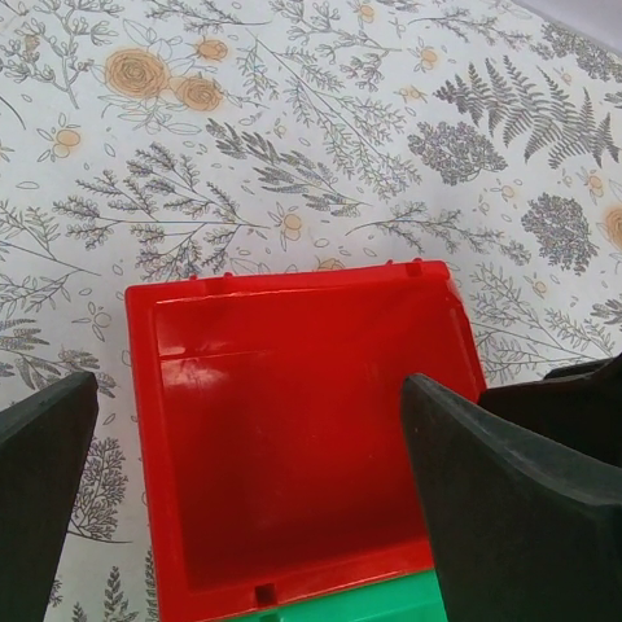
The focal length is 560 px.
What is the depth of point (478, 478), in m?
0.101
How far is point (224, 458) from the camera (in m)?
0.268
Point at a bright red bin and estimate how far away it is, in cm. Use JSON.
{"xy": [276, 357], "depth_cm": 28.8}
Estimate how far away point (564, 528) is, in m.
0.073
